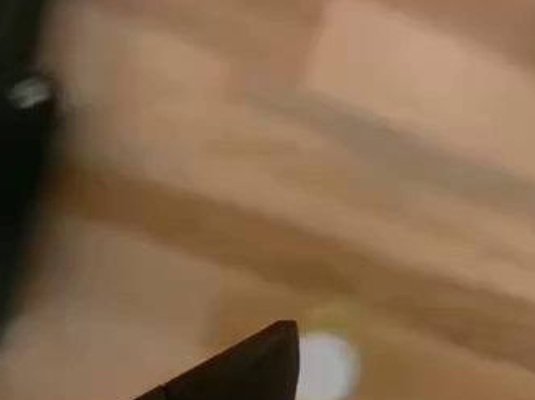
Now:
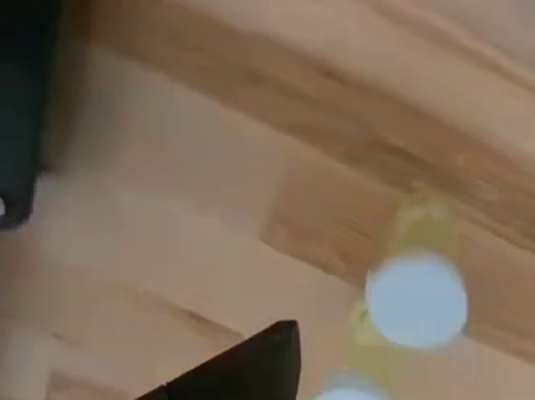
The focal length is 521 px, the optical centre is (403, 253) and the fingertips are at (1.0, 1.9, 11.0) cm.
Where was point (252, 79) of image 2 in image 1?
[189, 227]
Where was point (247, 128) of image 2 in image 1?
[186, 263]
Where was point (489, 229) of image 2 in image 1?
[380, 317]
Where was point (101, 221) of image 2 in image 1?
[63, 349]
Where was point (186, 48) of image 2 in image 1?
[137, 210]
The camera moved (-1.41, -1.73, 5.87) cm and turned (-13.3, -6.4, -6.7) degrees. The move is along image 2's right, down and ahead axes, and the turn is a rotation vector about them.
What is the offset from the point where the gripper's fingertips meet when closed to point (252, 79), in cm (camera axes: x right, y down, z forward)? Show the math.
Same point in image 1: (189, 227)
Lens distortion: small
With the camera's turn undone = (189, 227) rotated by (13.3, 6.4, 6.7) degrees = (258, 84)
Parallax in x = 258 - 252 = 6 px, too small to triangulate
Estimated depth: about 17.8 cm
Right of the camera = (x - centre x) * depth / focal length = (252 - 403) * 17.8 / 521 = -5.2 cm
Down from the camera = (y - centre y) * depth / focal length = (79 - 253) * 17.8 / 521 = -5.9 cm
From the fingertips = (right, down, depth) - fingertips = (-5.2, -5.9, 17.8) - (1.0, 1.9, 11.0) = (-6.2, -7.8, 6.8) cm
If I closed now, would that point be between the fingertips? no
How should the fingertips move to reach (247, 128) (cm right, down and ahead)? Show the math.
Same point in image 1: (186, 263)
Lens distortion: small
With the camera's turn undone = (186, 263) rotated by (13.3, 6.4, 6.7) degrees = (254, 120)
Parallax in y = 120 - 128 = -8 px, too small to triangulate
Estimated depth: about 18.6 cm
Right of the camera = (x - centre x) * depth / focal length = (247 - 403) * 18.6 / 521 = -5.6 cm
Down from the camera = (y - centre y) * depth / focal length = (128 - 253) * 18.6 / 521 = -4.5 cm
From the fingertips = (right, down, depth) - fingertips = (-5.6, -4.5, 18.6) - (1.0, 1.9, 11.0) = (-6.6, -6.4, 7.6) cm
If I closed now, would that point be between the fingertips? no
